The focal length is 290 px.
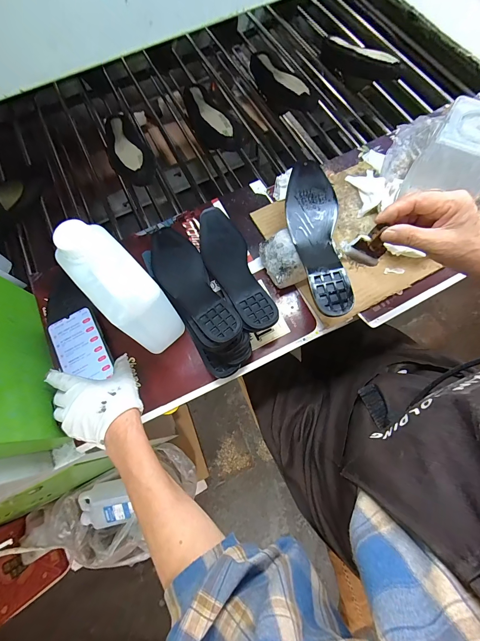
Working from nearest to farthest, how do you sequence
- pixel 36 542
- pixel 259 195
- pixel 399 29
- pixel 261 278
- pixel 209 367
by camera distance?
pixel 209 367 → pixel 261 278 → pixel 259 195 → pixel 399 29 → pixel 36 542

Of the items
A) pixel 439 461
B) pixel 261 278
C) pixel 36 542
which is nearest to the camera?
pixel 439 461

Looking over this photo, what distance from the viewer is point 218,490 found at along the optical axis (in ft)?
3.566

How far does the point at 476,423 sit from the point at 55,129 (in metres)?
1.377

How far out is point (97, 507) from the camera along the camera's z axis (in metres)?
0.862

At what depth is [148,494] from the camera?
1.016 ft

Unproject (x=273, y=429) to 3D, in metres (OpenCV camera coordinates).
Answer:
(0.062, 0.204, 0.536)

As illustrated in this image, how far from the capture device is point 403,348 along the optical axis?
54.4cm

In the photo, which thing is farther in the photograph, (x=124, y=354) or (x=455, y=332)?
(x=455, y=332)

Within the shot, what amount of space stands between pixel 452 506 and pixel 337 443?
253 millimetres

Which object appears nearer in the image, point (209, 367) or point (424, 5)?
point (209, 367)

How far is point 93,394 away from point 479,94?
0.953 metres

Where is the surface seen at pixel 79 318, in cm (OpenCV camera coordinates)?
(-26.4, -0.3, 47.3)

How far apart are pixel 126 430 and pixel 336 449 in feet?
0.949

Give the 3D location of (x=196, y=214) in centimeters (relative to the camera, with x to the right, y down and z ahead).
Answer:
(-8.4, -20.4, 55.5)

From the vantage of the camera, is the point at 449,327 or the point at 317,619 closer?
the point at 317,619

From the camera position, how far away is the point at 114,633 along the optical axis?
0.964 metres

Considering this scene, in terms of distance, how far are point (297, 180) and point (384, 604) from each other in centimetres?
48.0

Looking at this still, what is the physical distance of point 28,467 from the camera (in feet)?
1.276

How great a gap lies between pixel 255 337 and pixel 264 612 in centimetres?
31.8

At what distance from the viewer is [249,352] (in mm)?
436

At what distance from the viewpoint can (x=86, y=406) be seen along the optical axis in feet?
1.192

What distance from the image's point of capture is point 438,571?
0.150 meters
